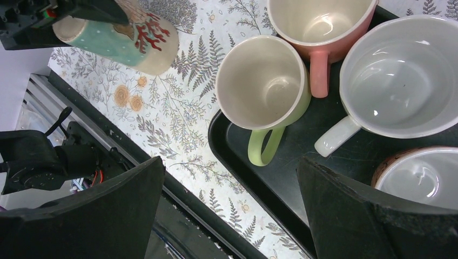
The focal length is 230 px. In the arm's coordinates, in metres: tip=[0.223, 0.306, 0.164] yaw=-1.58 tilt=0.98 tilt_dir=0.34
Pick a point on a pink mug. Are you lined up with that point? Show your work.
Pink mug: pixel (322, 25)
Going straight down, the gripper lands at: (278, 150)
Error right in the image: about 0.042 m
Error up in the image: about 0.142 m
Image right, in the arm's axes = (cos(yaw), sin(yaw)) = (cos(-1.58), sin(-1.58)) = (-0.009, -1.000)
Image up, in the arm's axes = (-sin(yaw), cos(yaw)) = (1.000, -0.009)
Move = error right * image right + error up * image up = 0.042 * (-0.009, -1.000) + 0.142 * (1.000, -0.009) = (0.142, -0.043) m
Target = tip + move = (0.223, 0.306) + (0.142, -0.043) = (0.365, 0.263) m
Length of the move = sqrt(0.142^2 + (-0.043)^2) = 0.148 m
Lined up (within 0.02 m)? 0.148 >= 0.02, so no
